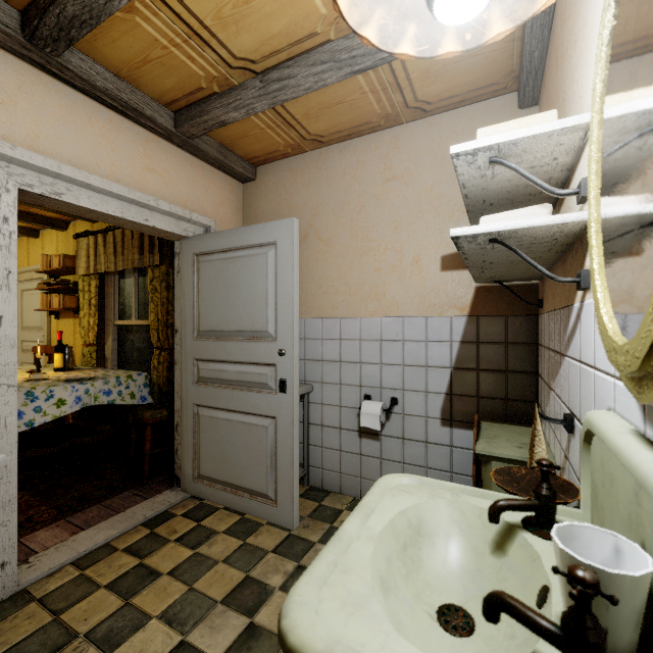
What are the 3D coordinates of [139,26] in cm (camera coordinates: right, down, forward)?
(-96, -153, 167)

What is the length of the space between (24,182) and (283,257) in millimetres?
1428

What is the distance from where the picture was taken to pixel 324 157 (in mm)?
2791

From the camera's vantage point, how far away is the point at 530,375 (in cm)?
210

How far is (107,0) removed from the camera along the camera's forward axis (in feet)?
4.67

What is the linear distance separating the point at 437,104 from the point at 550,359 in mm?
1851

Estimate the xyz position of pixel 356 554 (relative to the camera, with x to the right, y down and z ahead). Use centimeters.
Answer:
(6, 46, 65)

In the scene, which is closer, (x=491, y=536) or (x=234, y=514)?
(x=491, y=536)

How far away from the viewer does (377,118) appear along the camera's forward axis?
241 centimetres

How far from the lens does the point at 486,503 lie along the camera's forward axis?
84cm

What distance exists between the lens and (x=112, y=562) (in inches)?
75.8

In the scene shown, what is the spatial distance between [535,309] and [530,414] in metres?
0.67

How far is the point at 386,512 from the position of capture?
2.63 ft

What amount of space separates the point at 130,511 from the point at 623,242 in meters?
3.08

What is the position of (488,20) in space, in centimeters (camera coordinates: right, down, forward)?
(39, -73, 78)

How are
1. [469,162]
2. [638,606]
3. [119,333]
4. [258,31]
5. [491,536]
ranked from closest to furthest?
[638,606] → [491,536] → [469,162] → [258,31] → [119,333]

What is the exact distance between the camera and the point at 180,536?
7.11 feet

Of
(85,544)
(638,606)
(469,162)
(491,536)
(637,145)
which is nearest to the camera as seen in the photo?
(638,606)

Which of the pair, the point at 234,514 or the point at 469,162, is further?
the point at 234,514

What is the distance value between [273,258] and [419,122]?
1487 mm

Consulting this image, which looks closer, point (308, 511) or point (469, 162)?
point (469, 162)

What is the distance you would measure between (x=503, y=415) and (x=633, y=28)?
2.08 meters

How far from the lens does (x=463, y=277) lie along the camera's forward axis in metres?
2.28
